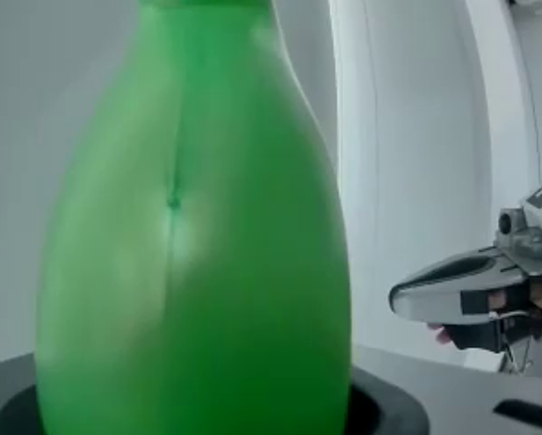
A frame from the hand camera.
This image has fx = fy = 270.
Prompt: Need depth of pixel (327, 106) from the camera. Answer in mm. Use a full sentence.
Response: Along the camera's viewing axis, pixel (327, 106) is 430 mm out.

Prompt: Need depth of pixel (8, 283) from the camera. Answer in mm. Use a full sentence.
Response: Along the camera's viewing axis, pixel (8, 283) is 183 mm out.

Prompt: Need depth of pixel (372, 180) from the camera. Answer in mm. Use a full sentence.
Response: Along the camera's viewing axis, pixel (372, 180) is 427 mm out.

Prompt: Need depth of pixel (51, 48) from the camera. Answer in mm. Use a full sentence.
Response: Along the camera's viewing axis, pixel (51, 48) is 193 mm out.

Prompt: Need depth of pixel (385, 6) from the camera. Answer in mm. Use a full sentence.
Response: Along the camera's viewing axis, pixel (385, 6) is 384 mm out.

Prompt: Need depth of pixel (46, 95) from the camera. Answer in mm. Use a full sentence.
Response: Along the camera's viewing axis, pixel (46, 95) is 197 mm out.

